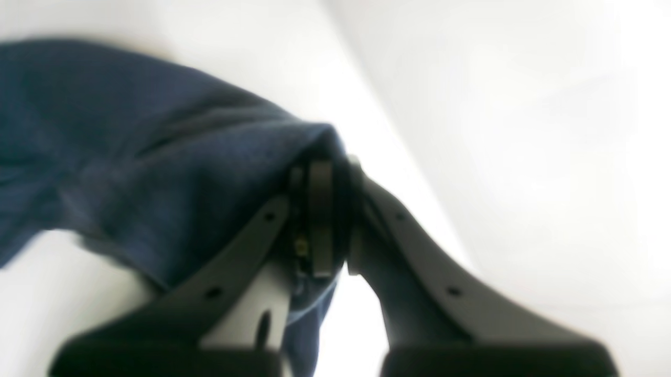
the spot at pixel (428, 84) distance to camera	19.2 in
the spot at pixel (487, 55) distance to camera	17.2 in
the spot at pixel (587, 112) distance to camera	16.4 in
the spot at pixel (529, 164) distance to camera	18.9 in
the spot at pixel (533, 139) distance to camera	18.2 in
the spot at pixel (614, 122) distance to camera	16.1 in
